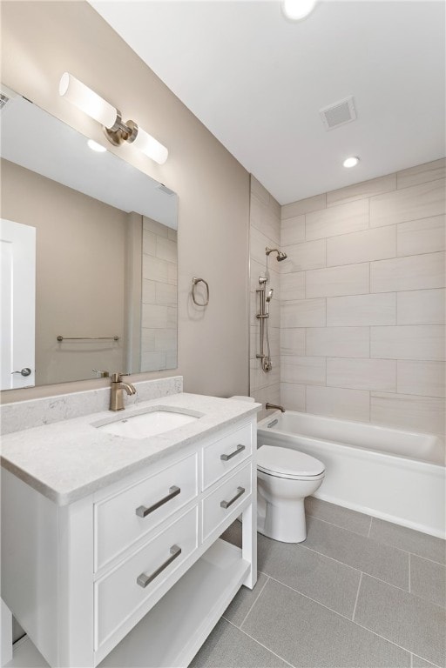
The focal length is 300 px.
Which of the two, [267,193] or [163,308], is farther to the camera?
[267,193]

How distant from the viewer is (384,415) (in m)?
2.54

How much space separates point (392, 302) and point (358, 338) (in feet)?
1.35

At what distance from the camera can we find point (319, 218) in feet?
9.44

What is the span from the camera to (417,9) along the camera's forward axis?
4.19ft

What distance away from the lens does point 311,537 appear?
1771mm

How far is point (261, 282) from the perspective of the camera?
8.63 feet

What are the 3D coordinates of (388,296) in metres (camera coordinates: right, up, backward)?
(1.42, 0.32, -2.53)

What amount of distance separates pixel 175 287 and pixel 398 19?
160cm

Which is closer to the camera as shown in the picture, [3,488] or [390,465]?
[3,488]

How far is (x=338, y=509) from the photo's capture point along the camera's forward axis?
6.79 ft

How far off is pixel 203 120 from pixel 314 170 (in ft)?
3.48

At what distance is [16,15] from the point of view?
3.34 feet

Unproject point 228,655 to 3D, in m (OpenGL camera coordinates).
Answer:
(0.02, -1.19, -1.09)

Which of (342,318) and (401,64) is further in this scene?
(342,318)

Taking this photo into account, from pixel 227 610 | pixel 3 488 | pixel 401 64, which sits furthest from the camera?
pixel 401 64

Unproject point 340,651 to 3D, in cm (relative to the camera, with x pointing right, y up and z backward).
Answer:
(44, -120, -111)

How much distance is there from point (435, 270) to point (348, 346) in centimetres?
90

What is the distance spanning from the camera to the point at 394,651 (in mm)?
1117

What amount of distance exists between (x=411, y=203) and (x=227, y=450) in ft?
8.33

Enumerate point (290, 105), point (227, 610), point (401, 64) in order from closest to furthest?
point (227, 610), point (401, 64), point (290, 105)

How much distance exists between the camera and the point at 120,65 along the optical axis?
1390mm

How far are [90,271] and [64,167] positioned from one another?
0.41 metres
